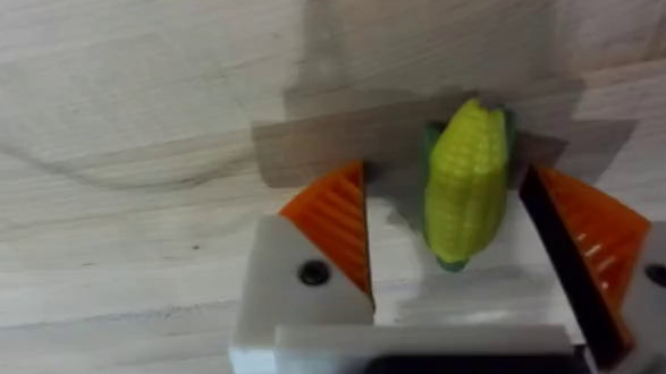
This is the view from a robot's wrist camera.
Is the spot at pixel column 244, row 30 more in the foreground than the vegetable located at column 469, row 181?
Yes.
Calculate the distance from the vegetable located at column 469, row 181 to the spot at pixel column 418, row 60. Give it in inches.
2
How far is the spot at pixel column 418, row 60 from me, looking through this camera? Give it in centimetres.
15
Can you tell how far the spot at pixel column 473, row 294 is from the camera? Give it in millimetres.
234
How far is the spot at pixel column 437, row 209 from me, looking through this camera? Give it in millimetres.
179
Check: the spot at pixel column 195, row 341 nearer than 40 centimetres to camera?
Yes.
